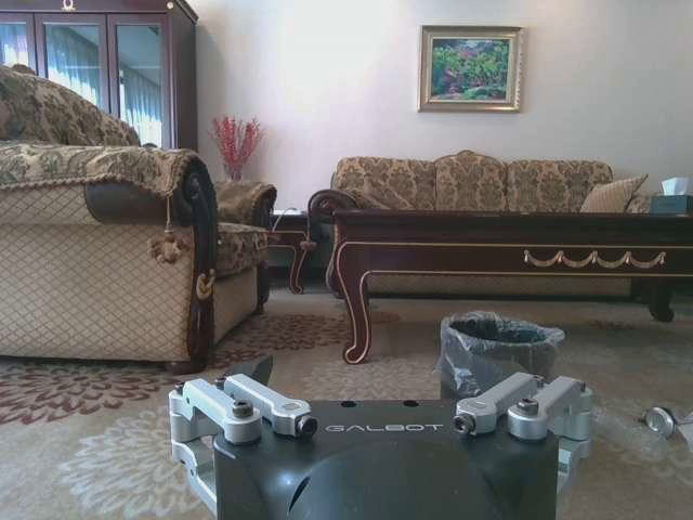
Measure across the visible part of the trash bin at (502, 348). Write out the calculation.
Actual size ≈ 23.9 cm
Opposite edges: (439, 360), (563, 337)
Size in the image = √((563 - 439)² + (360 - 337)²) = 126 px
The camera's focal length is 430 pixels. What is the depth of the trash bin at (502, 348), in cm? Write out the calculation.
Distance from the camera = focal length × actual size / size in the image = 430 × 23.9 / 126 = 81.6 cm
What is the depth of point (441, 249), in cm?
136.9
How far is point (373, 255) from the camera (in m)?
1.38
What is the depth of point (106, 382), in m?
1.21
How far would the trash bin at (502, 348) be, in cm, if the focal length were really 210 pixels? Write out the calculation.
Distance from the camera = focal length × actual size / size in the image = 210 × 23.9 / 126 = 39.8 cm
